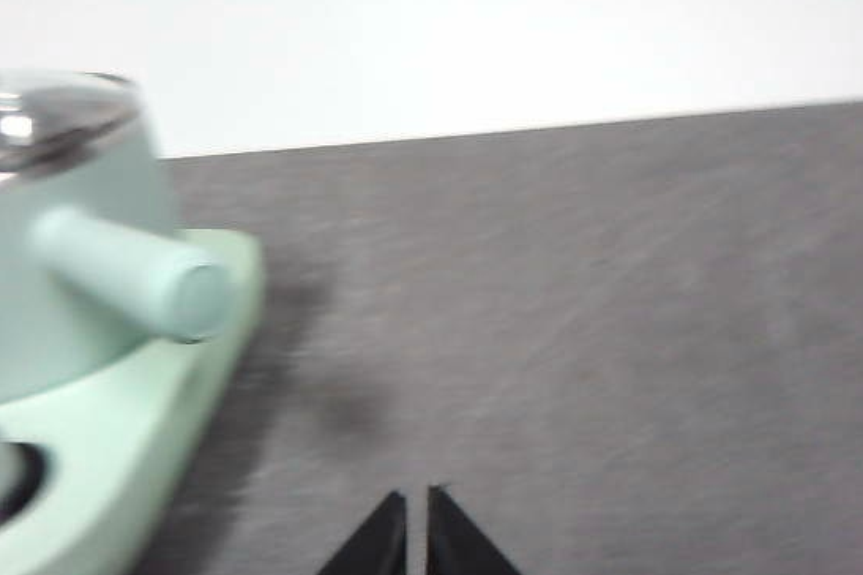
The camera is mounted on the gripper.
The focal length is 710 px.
Lateral offset, tool tip to the mint-green small steamer at 76,326?
Left by 5.3 inches.

Along the approach direction, how far must the gripper still advance to reach the mint-green small steamer at 76,326?
6.4 inches.

